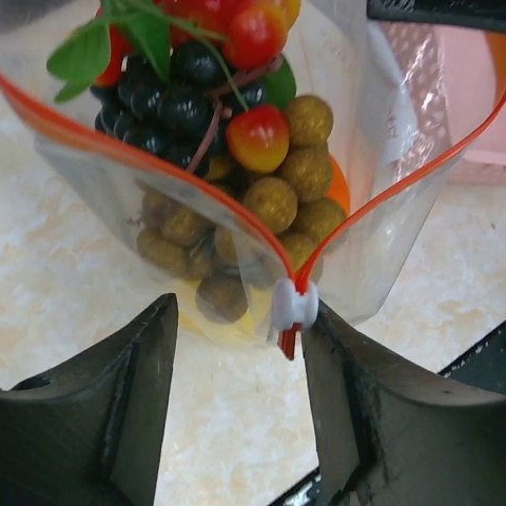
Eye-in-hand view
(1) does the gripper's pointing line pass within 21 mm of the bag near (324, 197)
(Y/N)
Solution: N.
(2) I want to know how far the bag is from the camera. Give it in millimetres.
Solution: 173
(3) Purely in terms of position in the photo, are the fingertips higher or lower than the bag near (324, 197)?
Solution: Lower.
